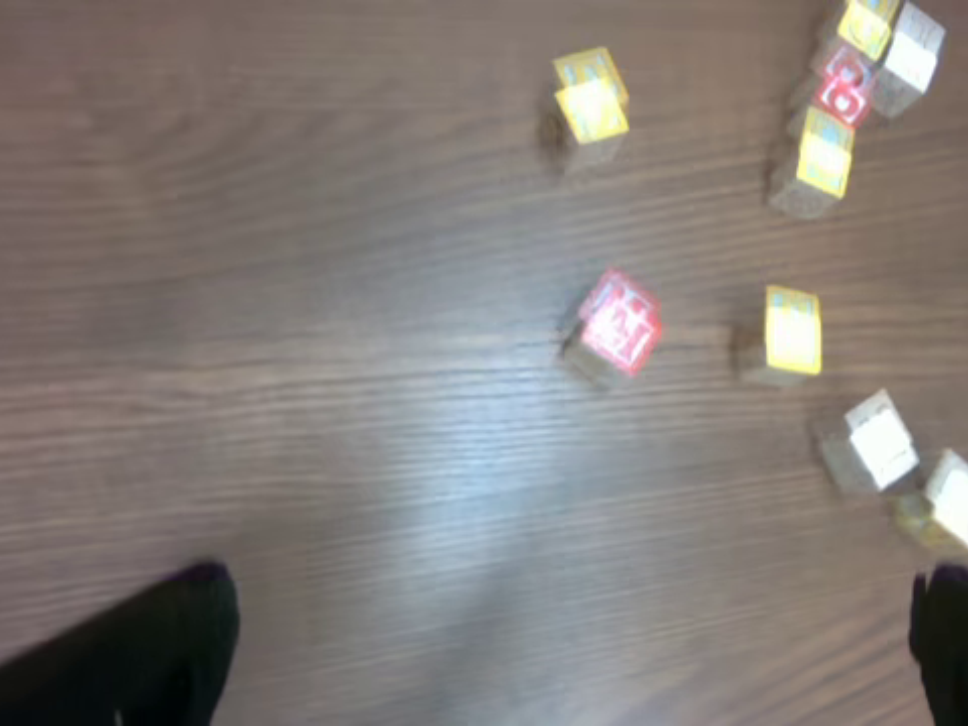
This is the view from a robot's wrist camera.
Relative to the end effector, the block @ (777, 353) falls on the right.
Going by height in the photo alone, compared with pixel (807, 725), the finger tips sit higher.
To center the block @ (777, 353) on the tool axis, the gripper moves 101 mm right and 61 mm down.
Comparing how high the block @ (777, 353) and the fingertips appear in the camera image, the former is higher.
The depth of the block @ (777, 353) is 314 mm.
